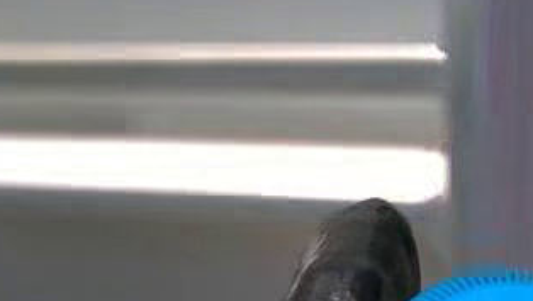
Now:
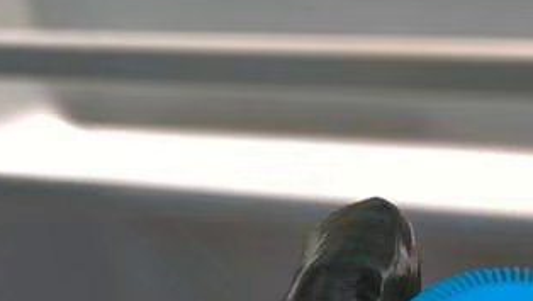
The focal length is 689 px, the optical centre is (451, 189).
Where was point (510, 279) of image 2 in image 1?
on the gripper
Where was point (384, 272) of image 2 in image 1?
on the gripper
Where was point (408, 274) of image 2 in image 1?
on the gripper
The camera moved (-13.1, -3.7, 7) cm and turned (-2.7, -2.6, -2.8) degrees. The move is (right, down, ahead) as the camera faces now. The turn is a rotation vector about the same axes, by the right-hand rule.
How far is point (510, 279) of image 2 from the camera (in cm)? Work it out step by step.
Match in image 1: it moves with the camera, so can't triangulate
Depth ≈ 7.7 cm
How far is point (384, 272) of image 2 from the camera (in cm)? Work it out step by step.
Match in image 1: it moves with the camera, so can't triangulate
Depth ≈ 7.8 cm
